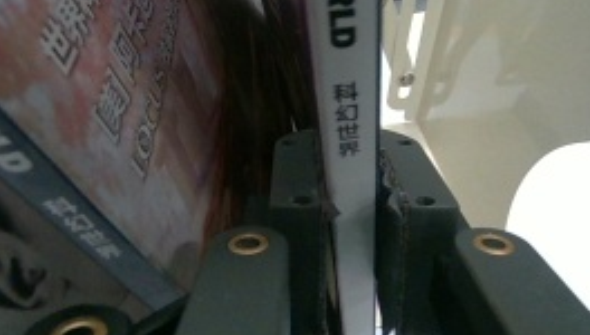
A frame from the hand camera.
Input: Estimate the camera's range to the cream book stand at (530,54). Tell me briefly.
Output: Roughly 193 mm.
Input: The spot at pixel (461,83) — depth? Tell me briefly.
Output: 256 mm.
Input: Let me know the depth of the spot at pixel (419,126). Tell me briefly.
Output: Somewhere near 320 mm.
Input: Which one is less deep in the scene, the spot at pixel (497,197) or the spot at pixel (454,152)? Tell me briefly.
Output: the spot at pixel (497,197)
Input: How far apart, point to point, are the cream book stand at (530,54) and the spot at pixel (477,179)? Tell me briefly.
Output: Best guess: 77 mm.
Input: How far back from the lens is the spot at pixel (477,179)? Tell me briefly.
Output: 250 mm, roughly.
